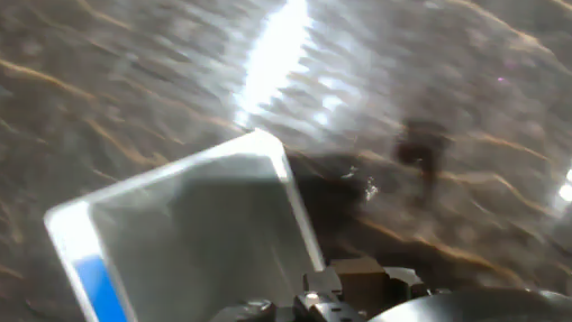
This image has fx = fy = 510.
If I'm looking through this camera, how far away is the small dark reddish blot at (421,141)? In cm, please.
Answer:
about 28.0 cm
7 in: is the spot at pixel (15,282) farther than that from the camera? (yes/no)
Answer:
yes
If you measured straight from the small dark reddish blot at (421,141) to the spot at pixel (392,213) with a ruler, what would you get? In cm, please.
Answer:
about 4.3 cm
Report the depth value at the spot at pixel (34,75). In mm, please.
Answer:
about 263 mm
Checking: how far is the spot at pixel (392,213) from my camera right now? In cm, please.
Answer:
about 28.4 cm
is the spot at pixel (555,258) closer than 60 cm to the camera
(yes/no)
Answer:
yes
